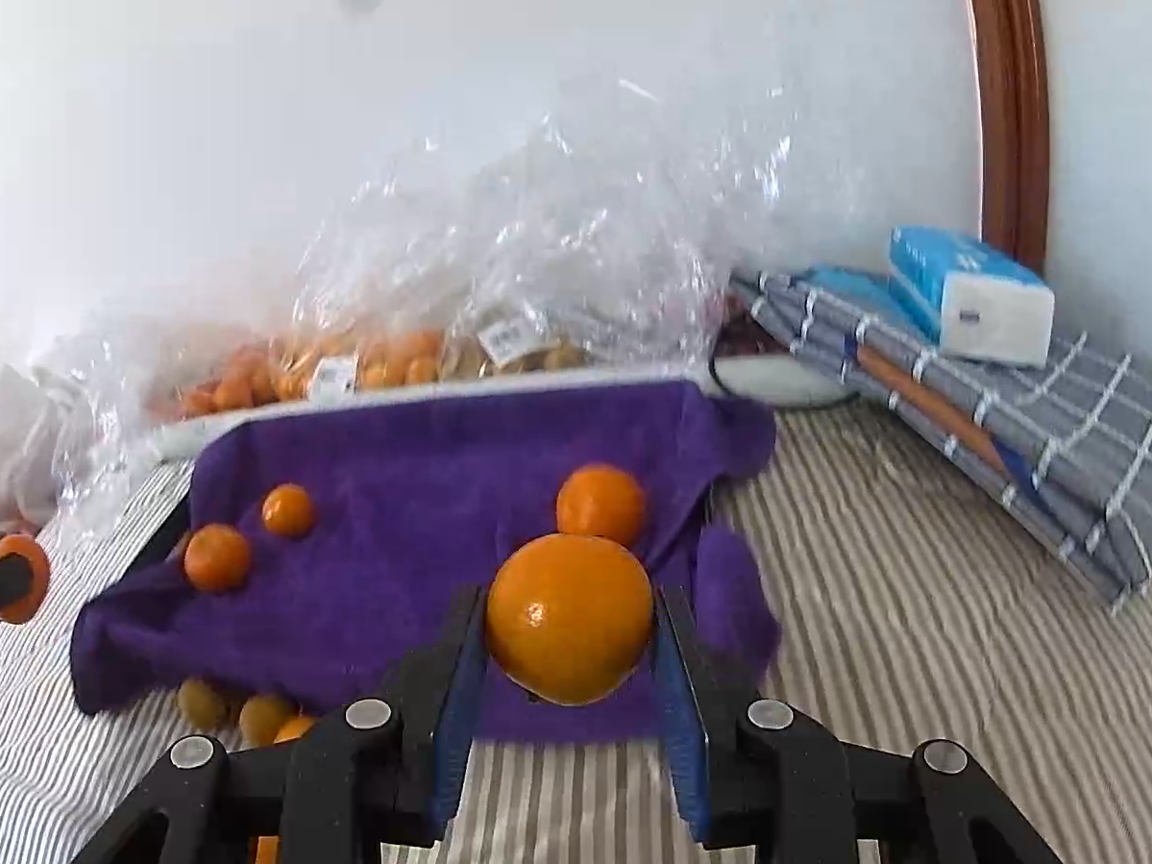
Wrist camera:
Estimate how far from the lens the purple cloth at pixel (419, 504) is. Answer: ~33.2cm
